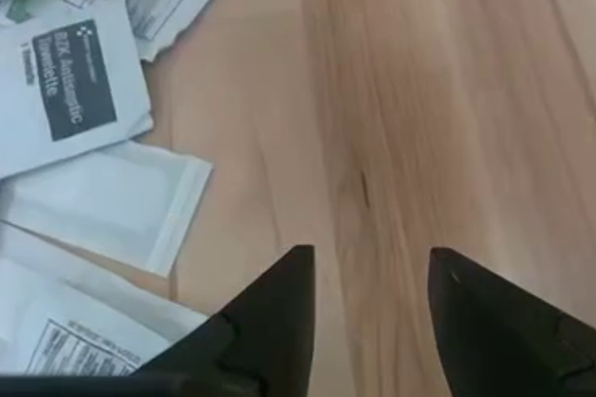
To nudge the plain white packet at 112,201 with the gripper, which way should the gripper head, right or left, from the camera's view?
left

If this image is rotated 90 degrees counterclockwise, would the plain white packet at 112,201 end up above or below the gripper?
below

